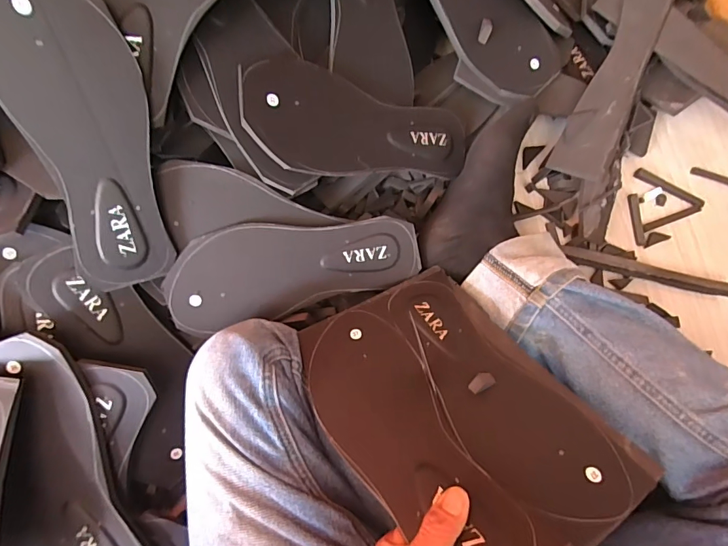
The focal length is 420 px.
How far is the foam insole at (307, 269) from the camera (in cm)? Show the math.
Edge pixels: (164, 294), (414, 229)
Real span ≈ 26.3 cm
Span in pixels = √((414 - 164)² + (294 - 229)²) = 258 px
Distance = focal length × real span / span in pixels = 420 × 26.3 / 258 = 42.8 cm
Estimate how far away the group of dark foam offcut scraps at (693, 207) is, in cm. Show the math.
Edge pixels: (634, 173), (702, 208)
Real span ≈ 9.3 cm
Span in pixels = √((702 - 634)² + (208 - 173)²) = 76 px
Distance = focal length × real span / span in pixels = 420 × 9.3 / 76 = 51.4 cm
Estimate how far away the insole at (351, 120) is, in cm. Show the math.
Edge pixels: (239, 93), (461, 169)
Real span ≈ 24.2 cm
Span in pixels = √((461 - 239)² + (169 - 93)²) = 235 px
Distance = focal length × real span / span in pixels = 420 × 24.2 / 235 = 43.3 cm
